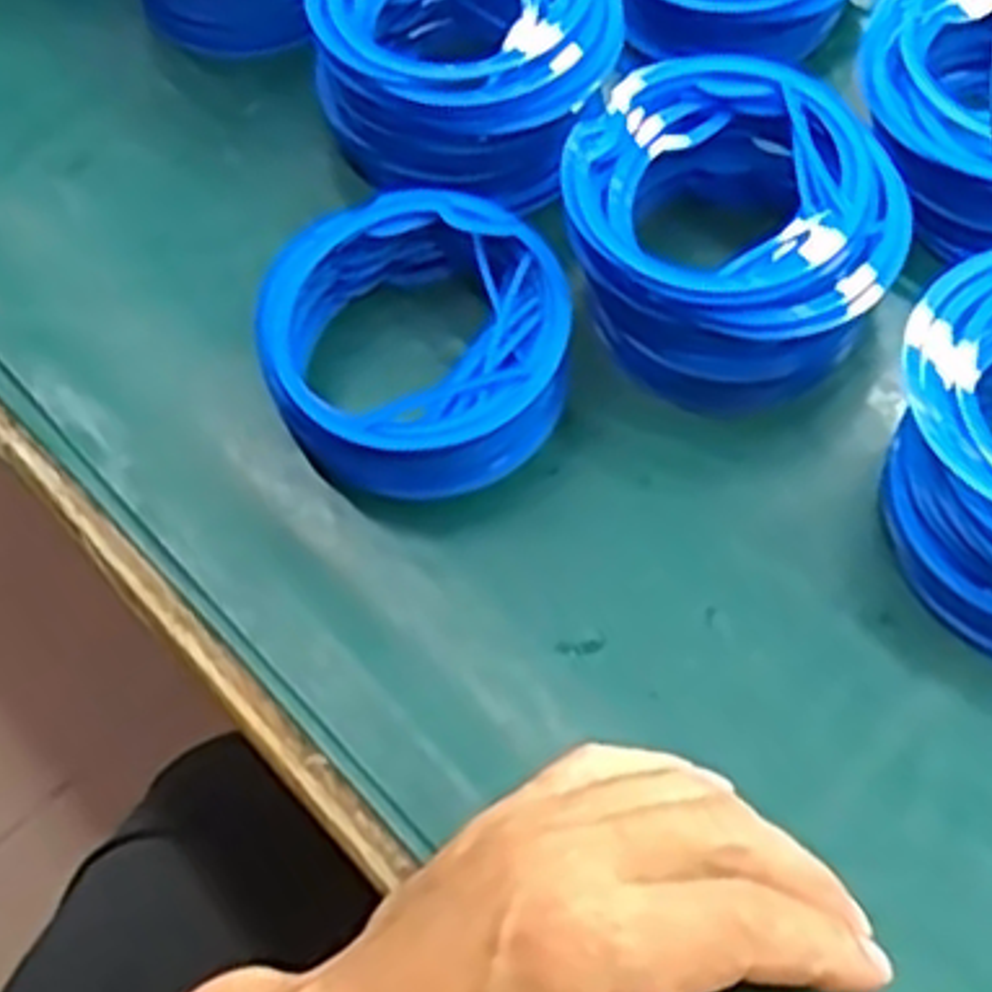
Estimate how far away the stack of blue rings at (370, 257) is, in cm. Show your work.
Endpoints: (255, 342), (570, 342)
Real size ≈ 10.3 cm
Size in pixels = 570 − 255 = 315 px
Focal length ≈ 1430 px
Distance from the camera = focal length × real size / size in pixels = 1430 × 10.3 / 315 = 46.8 cm
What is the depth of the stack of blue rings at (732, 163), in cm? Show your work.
Endpoints: (566, 231), (913, 231)
Real size ≈ 11.6 cm
Size in pixels = 913 − 566 = 347 px
Distance from the camera = focal length × real size / size in pixels = 1430 × 11.6 / 347 = 47.8 cm
